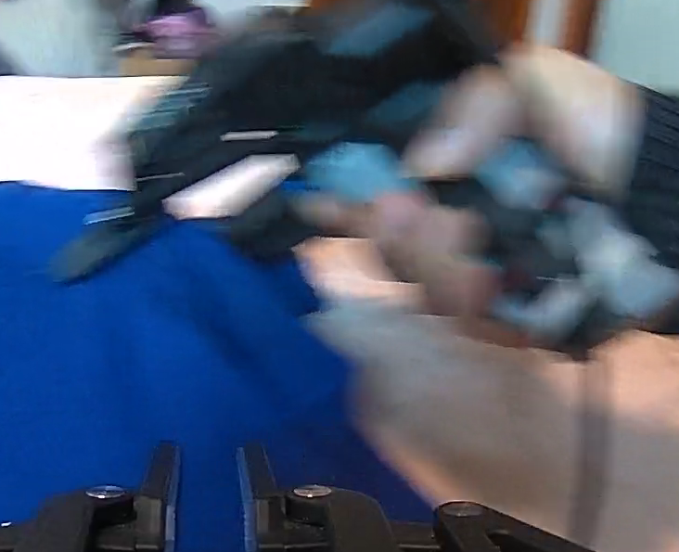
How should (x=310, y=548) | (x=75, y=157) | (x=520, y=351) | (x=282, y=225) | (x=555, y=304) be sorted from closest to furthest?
(x=310, y=548) < (x=555, y=304) < (x=282, y=225) < (x=520, y=351) < (x=75, y=157)

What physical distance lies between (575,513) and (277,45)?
194mm

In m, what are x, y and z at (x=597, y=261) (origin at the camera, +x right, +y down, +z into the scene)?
(0.074, -0.004, 0.187)

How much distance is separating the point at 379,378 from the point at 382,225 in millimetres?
95

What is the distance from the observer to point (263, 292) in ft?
0.978

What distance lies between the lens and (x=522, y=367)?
0.317 metres

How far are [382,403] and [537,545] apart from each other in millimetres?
187

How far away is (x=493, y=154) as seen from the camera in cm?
19.8

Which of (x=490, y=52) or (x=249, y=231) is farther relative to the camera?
(x=249, y=231)

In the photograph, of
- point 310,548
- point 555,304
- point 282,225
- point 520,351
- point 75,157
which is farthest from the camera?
point 75,157

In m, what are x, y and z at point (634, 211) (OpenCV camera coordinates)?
(0.090, -0.019, 0.196)

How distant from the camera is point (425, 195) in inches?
8.13

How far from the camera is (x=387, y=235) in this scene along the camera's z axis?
8.39 inches

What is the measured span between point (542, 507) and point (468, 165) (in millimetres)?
129

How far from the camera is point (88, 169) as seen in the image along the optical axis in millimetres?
427

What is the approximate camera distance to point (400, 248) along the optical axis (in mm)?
212

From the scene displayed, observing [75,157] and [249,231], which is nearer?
[249,231]

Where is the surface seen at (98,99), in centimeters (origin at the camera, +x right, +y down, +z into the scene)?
(-20.1, -15.3, 55.2)

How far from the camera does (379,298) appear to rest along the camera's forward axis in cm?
34.6

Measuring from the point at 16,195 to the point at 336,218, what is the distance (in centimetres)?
19.8

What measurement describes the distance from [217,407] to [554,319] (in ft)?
0.390

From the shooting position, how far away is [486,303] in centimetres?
20.5

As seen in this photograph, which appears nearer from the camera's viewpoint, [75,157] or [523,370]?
[523,370]
